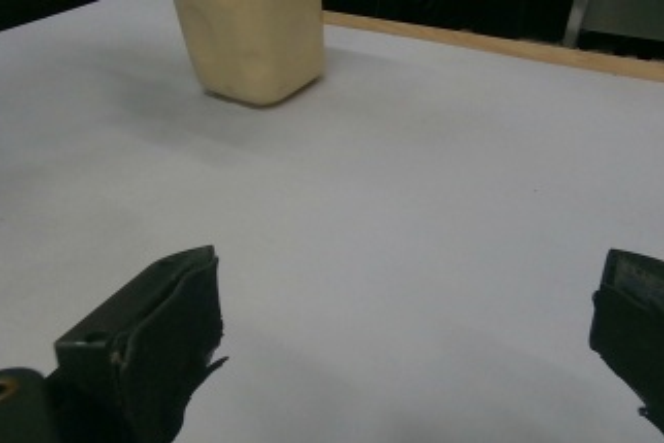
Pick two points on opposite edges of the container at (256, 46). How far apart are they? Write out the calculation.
True size ≈ 10.0 cm
Opposite edges: (188, 53), (324, 53)
Apparent size = 324 − 188 = 136 px
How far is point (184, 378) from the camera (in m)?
0.075
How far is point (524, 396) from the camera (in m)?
0.162
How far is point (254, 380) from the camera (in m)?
0.171
